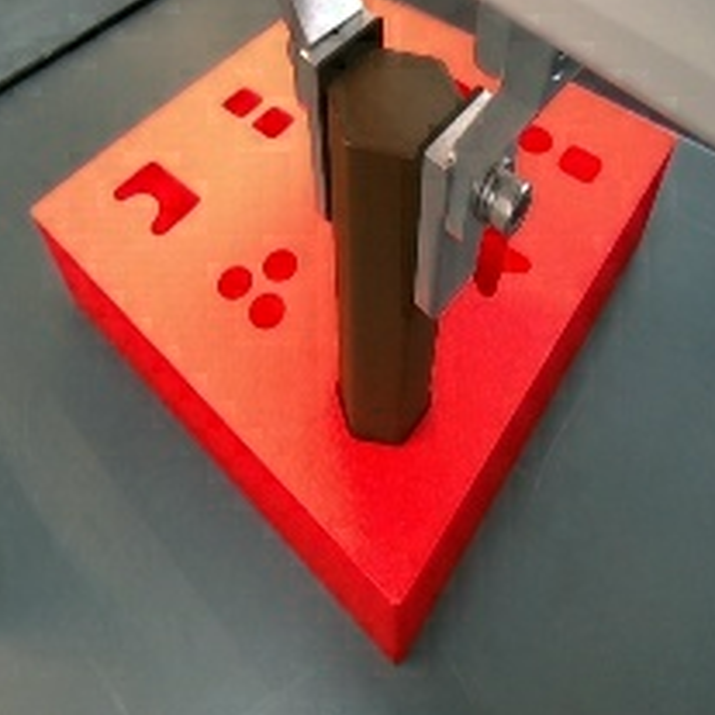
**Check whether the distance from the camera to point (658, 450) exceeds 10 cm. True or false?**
true

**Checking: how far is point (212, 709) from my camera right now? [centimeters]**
19.9 cm.

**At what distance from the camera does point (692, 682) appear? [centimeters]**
19.5 cm from the camera.

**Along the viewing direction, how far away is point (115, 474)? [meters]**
About 0.247 m.

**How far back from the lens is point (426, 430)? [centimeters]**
19.3 cm or so.

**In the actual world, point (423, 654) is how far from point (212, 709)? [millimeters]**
I get 79 mm.

